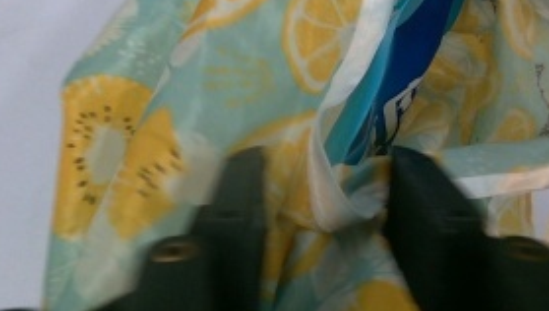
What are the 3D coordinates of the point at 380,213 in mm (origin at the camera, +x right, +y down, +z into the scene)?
(28, 15, 111)

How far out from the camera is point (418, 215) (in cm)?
8.4

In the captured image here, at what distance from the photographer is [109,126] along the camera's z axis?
0.14m

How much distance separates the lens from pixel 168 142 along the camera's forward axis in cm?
10.3

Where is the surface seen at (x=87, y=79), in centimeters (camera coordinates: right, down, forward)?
(-6.1, -2.5, 14.2)

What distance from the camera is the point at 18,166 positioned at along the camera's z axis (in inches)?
13.09

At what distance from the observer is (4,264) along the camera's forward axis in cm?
31.6

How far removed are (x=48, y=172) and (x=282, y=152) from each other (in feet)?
0.95

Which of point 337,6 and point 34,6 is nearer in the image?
point 337,6

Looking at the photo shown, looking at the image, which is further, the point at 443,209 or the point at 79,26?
the point at 79,26

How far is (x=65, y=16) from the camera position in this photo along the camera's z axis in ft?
1.19

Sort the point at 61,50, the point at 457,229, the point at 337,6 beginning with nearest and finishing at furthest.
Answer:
the point at 457,229 → the point at 337,6 → the point at 61,50

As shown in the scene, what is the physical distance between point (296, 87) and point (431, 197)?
39mm

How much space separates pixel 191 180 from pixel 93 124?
0.194 feet

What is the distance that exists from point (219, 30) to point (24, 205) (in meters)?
0.29

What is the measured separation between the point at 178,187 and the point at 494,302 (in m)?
0.07

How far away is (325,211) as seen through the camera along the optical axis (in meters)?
0.10

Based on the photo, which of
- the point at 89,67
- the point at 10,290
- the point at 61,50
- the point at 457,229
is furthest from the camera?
the point at 61,50

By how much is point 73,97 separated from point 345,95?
95 millimetres

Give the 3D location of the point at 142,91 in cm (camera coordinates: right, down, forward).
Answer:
(-4.5, -2.2, 14.7)

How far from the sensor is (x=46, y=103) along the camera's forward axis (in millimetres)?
345

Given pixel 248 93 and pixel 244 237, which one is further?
pixel 248 93

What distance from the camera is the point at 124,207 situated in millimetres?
104
